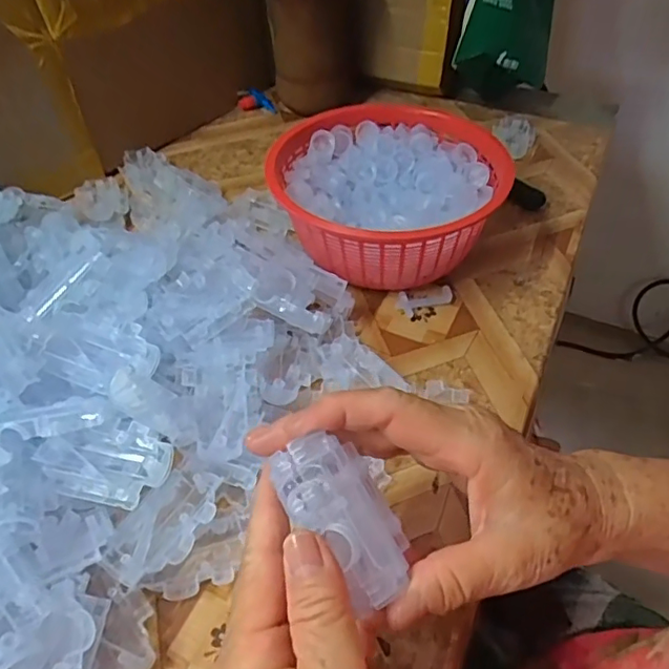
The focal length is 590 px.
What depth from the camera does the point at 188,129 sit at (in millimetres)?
685

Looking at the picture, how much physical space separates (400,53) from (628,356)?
41.32 inches

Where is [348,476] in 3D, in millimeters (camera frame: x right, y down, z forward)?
(6, 57, 237)

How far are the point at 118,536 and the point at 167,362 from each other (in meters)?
0.116

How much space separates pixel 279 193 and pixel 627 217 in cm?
109.0

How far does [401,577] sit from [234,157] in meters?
0.536

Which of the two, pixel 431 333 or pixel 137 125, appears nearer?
pixel 431 333

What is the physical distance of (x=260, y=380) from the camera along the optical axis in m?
0.374

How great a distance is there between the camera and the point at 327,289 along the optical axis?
437mm

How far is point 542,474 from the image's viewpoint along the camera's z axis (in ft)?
0.814

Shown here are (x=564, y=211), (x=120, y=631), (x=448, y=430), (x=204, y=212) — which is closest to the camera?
(x=448, y=430)

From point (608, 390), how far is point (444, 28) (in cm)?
96.5

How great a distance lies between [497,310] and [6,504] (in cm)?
34.7

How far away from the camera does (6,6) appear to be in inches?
19.24

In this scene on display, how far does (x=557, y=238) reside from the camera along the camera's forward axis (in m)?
0.524

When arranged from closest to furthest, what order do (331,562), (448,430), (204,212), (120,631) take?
(331,562)
(448,430)
(120,631)
(204,212)

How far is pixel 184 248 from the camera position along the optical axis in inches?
17.98

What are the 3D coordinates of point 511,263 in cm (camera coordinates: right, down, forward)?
(15.3, -6.1, 50.2)

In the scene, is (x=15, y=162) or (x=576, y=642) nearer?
(x=576, y=642)

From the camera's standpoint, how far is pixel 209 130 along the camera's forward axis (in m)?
0.692

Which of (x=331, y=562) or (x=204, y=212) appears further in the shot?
(x=204, y=212)

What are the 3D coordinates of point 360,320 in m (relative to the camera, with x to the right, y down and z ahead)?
(0.021, -0.010, 0.460)

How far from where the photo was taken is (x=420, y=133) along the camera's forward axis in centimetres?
53.2
